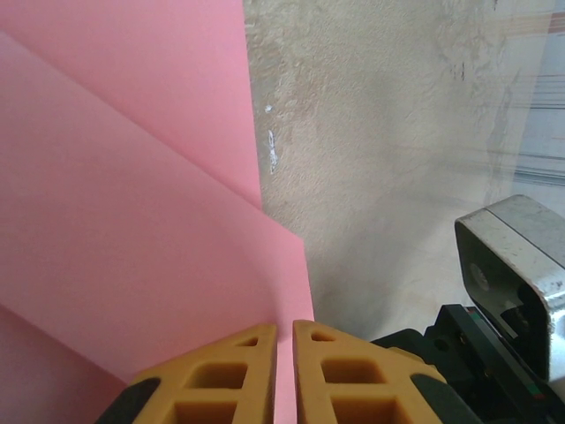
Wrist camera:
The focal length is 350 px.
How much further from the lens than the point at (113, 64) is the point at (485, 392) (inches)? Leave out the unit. 2.6
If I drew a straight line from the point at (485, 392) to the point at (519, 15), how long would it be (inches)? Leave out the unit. 13.2
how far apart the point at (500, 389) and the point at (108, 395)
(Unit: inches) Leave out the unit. 5.1
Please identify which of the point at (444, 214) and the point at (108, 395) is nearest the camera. point at (108, 395)
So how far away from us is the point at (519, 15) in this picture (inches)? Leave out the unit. 12.2
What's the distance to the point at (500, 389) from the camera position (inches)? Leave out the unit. 4.8
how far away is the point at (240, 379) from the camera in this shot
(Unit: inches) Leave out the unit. 2.8
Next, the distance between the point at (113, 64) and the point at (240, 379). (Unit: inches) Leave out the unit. 2.6
